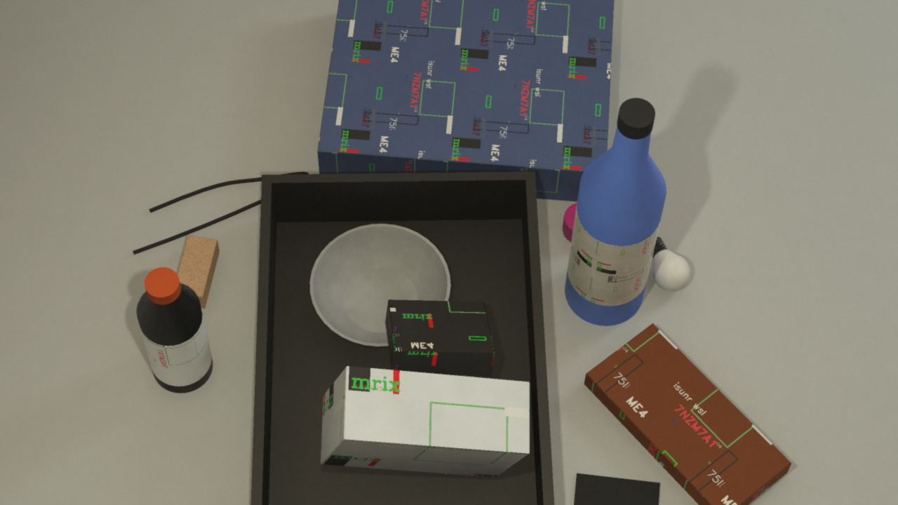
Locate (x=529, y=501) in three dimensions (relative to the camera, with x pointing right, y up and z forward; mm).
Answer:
(72, -225, 1612)

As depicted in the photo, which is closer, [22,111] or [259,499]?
[259,499]

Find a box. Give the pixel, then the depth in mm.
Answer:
(439, 337), 1591 mm

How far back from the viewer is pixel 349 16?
1.819 m

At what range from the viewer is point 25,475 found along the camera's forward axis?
1.621 metres

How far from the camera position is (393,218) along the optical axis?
1756 mm

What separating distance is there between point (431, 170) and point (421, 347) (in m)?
0.239

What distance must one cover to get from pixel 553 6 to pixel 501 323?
1.141ft

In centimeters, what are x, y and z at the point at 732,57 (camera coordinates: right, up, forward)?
(29.6, 20.4, 187.1)

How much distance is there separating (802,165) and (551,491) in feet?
1.567

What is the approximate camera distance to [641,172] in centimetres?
151.9

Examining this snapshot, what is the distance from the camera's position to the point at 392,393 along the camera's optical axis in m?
1.498

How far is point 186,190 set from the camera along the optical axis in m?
1.778

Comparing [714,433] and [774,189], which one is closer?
[714,433]

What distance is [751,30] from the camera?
1889 mm

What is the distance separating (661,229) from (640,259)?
0.160 meters

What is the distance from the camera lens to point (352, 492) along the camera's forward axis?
1.615 meters

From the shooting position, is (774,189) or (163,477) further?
(774,189)
